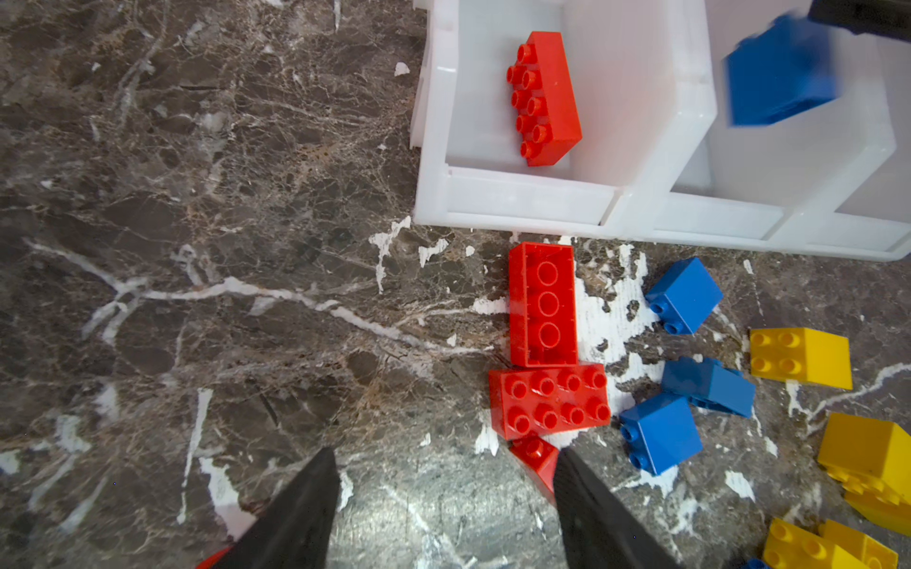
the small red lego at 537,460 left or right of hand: Right
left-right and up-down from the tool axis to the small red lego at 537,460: Right by 48 mm, then down by 58 mm
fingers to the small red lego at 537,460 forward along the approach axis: 44 mm
